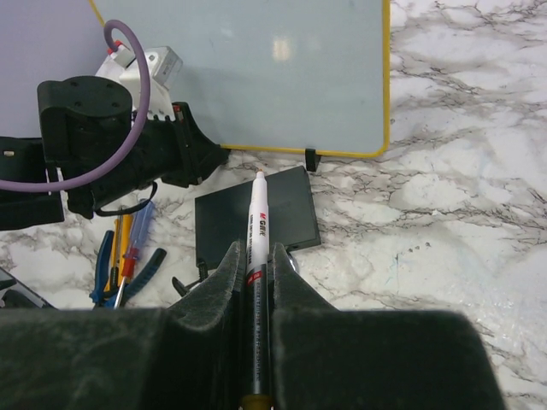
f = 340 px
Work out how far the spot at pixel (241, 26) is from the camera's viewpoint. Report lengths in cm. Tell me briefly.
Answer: 33.5 cm, roughly.
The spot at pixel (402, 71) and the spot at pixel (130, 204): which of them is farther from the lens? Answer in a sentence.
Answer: The spot at pixel (130, 204), it's more distant.
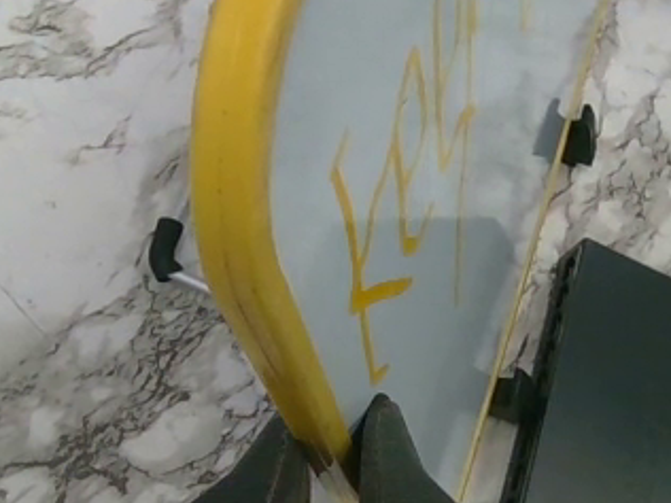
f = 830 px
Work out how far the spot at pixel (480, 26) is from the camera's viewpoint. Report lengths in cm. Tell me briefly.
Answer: 15.9 cm, roughly.
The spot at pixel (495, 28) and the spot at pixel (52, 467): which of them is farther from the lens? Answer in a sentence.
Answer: The spot at pixel (52, 467), it's more distant.
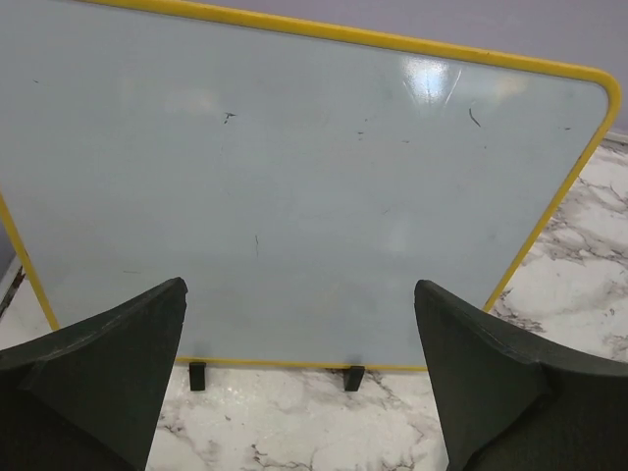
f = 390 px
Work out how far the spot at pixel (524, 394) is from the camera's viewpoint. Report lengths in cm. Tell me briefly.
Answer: 7.3 cm, roughly.
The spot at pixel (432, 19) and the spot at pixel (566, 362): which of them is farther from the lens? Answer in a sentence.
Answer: The spot at pixel (432, 19), it's more distant.
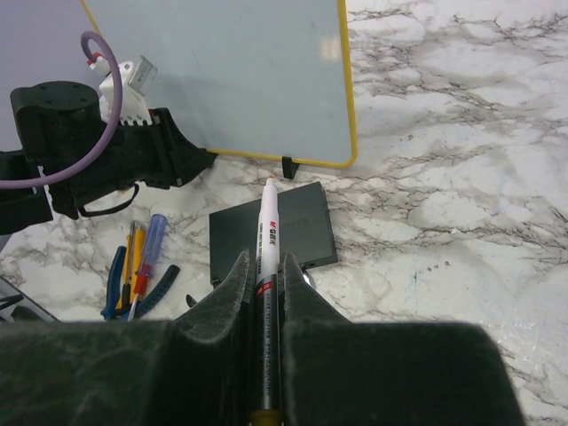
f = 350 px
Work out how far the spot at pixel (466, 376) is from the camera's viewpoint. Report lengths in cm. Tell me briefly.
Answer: 3.0 cm, roughly.
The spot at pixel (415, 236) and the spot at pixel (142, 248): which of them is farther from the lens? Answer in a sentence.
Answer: The spot at pixel (142, 248), it's more distant.
